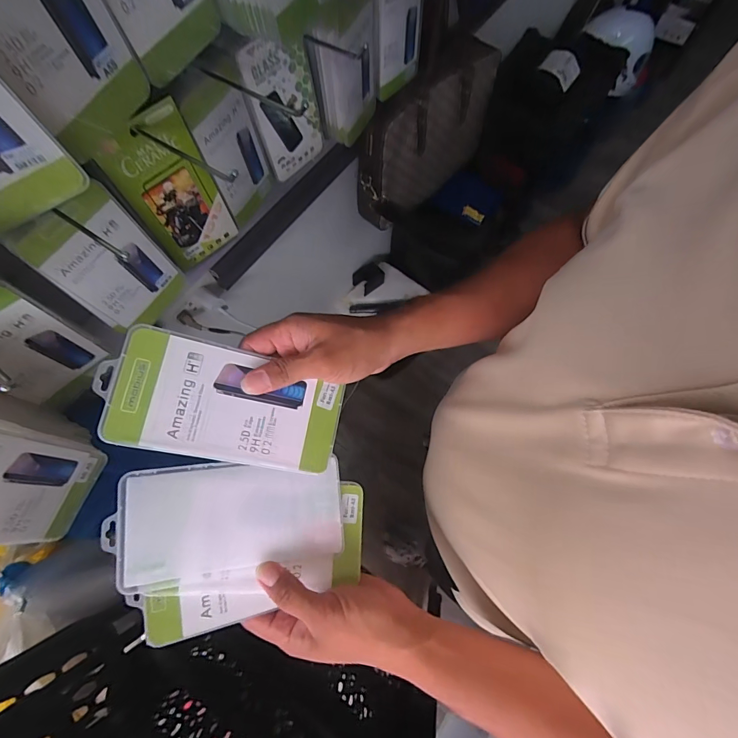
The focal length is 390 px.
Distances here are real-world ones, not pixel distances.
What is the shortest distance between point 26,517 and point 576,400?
0.446 metres

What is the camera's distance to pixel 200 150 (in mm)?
405

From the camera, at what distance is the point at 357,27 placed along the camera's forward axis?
0.460 meters

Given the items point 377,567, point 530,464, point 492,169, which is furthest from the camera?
point 492,169

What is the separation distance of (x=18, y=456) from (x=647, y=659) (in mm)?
434

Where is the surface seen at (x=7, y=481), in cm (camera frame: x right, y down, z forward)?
(-29.3, 9.1, 31.8)

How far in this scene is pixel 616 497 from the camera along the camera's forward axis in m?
0.167

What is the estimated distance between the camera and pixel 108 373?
0.287 meters

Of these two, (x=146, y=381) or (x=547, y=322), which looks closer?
(x=547, y=322)

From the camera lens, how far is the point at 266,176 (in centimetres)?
51.6

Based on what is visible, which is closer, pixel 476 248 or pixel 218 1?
pixel 218 1

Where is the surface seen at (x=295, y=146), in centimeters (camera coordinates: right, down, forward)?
(-9.8, -29.5, 51.9)

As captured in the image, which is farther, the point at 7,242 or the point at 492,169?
the point at 492,169

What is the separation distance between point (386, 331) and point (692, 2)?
2660 millimetres

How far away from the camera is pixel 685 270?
0.538 ft

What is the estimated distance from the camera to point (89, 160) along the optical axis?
333mm

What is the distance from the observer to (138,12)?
0.276 meters

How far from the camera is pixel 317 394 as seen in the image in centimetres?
34.8

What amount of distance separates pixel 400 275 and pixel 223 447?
99.7 cm

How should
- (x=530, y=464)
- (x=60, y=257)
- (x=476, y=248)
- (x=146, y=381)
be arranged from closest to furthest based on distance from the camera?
(x=530, y=464) < (x=146, y=381) < (x=60, y=257) < (x=476, y=248)

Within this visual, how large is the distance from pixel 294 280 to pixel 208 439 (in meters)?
0.812

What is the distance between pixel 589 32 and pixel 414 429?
145.7cm

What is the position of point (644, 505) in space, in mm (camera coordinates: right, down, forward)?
(110, 55, 157)
